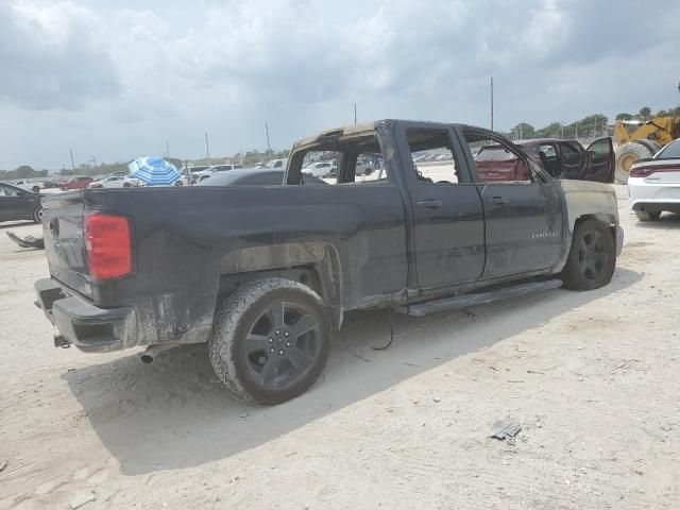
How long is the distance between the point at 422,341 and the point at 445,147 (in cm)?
174

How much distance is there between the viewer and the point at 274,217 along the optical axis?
3.31m

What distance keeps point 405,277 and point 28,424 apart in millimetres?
2693

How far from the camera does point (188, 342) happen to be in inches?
123

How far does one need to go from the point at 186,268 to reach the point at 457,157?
2676mm

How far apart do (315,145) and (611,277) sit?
360 centimetres

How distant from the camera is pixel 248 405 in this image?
135 inches

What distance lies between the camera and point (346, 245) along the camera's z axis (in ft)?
11.9

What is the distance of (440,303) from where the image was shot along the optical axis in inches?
166

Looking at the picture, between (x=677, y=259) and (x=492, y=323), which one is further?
(x=677, y=259)

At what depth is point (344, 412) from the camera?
10.7 ft

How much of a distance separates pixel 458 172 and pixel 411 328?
1.44m

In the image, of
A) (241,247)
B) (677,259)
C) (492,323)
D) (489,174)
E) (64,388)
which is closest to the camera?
(241,247)

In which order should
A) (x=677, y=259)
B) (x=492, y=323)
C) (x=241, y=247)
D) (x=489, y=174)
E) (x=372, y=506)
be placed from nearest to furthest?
(x=372, y=506) → (x=241, y=247) → (x=492, y=323) → (x=677, y=259) → (x=489, y=174)

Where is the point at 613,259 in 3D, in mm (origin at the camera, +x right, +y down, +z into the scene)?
(2996, 52, 5777)

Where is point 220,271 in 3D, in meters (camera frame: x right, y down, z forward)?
(-0.72, 0.10, 3.18)

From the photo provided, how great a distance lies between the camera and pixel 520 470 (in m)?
2.54

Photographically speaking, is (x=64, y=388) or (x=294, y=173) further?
(x=294, y=173)

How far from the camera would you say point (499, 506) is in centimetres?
229

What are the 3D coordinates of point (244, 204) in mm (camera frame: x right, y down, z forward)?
(-580, -308, 3217)

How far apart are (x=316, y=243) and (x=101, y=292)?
4.48 ft

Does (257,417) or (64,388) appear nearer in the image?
(257,417)

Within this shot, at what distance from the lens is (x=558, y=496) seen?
2332 mm
